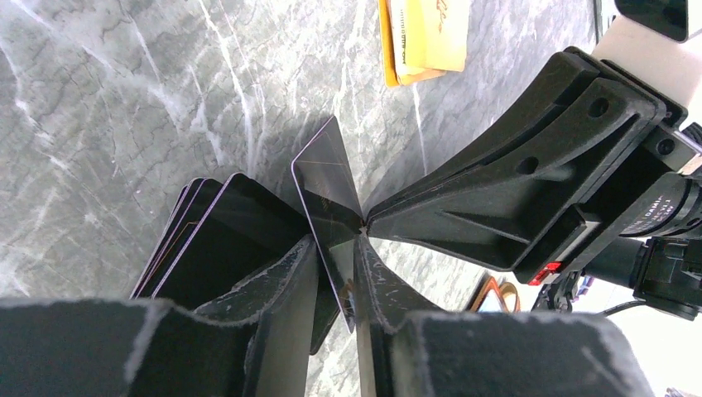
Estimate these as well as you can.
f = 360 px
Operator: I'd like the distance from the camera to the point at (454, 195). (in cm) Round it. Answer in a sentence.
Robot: The point at (454, 195) sits 17 centimetres from the camera.
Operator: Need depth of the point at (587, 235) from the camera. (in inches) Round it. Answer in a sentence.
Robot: In camera coordinates, the point at (587, 235) has a depth of 6 inches.
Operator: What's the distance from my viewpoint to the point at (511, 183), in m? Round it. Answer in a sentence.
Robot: The z-distance from the camera to the point at (511, 183) is 0.16 metres.
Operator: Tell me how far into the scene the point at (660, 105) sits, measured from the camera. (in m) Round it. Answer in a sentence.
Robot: The z-distance from the camera to the point at (660, 105) is 0.13 metres.
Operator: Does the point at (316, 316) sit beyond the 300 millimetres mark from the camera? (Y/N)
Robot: N.
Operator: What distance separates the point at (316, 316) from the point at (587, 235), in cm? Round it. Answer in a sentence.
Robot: Measured point to point, the point at (316, 316) and the point at (587, 235) are 13 centimetres apart.
